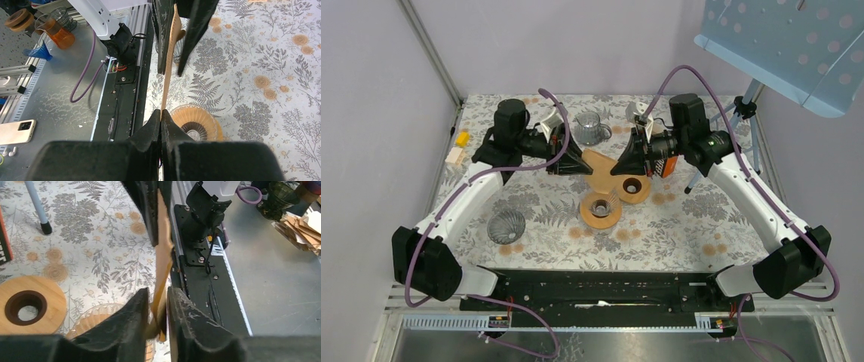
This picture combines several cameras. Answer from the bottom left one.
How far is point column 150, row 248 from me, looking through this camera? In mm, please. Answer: 575 millimetres.
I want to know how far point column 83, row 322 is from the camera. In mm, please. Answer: 340 millimetres.
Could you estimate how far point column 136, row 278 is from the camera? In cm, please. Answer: 52.1 centimetres.
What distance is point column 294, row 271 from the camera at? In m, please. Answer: 0.683 metres.
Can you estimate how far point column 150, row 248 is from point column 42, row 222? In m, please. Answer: 0.234 metres.
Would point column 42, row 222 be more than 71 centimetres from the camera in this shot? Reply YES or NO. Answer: NO.
